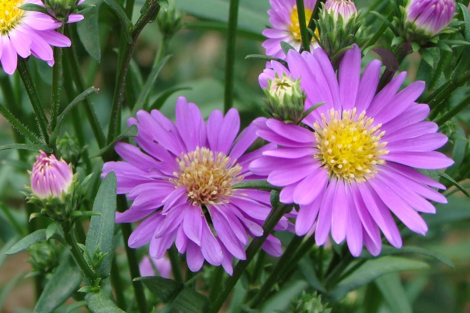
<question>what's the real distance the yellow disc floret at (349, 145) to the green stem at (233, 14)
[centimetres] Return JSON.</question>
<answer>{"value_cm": 4.7}</answer>
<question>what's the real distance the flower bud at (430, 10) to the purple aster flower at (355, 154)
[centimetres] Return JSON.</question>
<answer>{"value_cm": 3.0}</answer>
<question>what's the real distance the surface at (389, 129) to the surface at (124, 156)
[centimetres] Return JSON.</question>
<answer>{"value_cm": 5.2}</answer>
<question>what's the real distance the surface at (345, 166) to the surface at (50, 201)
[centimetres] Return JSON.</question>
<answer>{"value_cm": 5.4}</answer>
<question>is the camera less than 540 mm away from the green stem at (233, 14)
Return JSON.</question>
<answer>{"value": true}</answer>
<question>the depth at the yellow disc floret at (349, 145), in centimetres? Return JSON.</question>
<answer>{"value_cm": 21.0}</answer>
